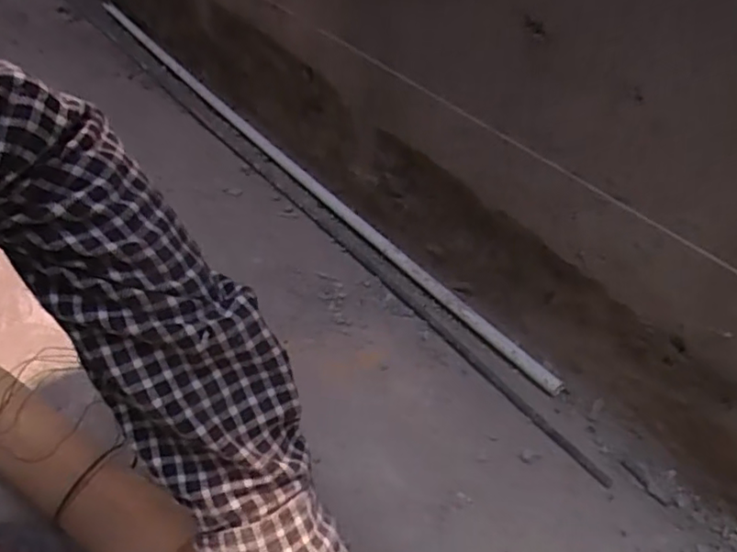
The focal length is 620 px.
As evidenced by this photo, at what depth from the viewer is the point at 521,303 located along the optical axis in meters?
0.66

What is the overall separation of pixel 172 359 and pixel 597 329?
0.42m

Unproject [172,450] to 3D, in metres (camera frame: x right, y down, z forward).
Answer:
(-0.100, 0.088, 0.306)

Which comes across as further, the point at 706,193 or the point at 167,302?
the point at 706,193

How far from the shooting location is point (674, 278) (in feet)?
1.53

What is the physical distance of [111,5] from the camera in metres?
1.27

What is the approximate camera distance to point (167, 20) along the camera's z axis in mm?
1091

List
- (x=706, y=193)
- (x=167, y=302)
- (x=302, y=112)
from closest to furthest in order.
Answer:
(x=167, y=302) → (x=706, y=193) → (x=302, y=112)

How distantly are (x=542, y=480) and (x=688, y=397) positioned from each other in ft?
0.48

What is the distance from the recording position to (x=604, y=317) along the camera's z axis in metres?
0.56

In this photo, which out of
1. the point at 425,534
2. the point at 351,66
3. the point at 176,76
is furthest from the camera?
the point at 176,76

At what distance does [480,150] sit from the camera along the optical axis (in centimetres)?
55.3

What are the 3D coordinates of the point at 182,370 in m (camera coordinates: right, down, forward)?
(-0.089, 0.045, 0.290)

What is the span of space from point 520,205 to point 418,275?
0.622ft

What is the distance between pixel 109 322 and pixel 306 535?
0.14m

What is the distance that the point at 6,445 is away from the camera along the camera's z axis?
495mm

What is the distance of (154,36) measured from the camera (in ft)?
3.76

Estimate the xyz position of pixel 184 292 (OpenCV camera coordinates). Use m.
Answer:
(-0.086, 0.007, 0.283)

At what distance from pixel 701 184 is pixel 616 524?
304 millimetres

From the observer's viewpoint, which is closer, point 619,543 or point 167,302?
point 167,302

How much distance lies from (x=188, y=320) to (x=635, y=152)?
353 mm

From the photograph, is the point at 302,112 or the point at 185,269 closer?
the point at 185,269

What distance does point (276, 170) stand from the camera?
0.90 meters
